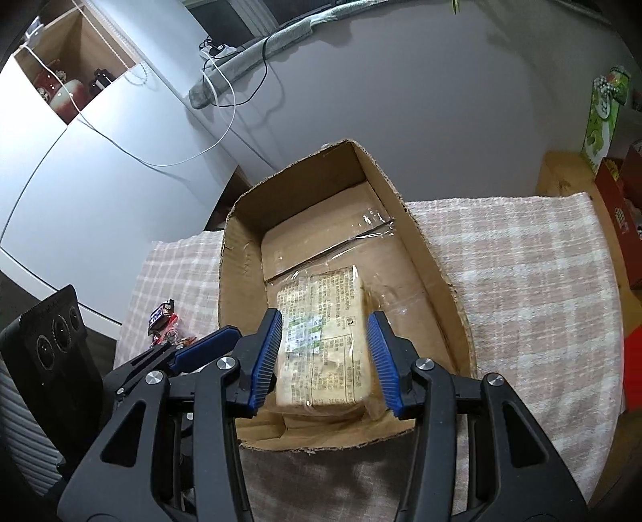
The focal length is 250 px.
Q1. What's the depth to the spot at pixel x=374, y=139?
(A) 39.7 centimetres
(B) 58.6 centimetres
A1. (B) 58.6 centimetres

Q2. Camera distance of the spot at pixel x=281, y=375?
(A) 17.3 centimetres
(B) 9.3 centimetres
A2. (A) 17.3 centimetres

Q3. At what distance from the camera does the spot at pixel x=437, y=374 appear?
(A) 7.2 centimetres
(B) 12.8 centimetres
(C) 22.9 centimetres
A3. (A) 7.2 centimetres

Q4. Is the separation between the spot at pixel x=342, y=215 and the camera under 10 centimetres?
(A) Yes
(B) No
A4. (B) No

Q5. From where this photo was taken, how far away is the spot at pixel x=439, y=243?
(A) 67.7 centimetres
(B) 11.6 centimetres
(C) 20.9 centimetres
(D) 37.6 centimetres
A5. (C) 20.9 centimetres

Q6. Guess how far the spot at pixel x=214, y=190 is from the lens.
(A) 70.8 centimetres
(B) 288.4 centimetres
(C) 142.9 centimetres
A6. (A) 70.8 centimetres

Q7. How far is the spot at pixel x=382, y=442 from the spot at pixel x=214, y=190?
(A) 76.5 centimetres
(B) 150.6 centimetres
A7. (A) 76.5 centimetres

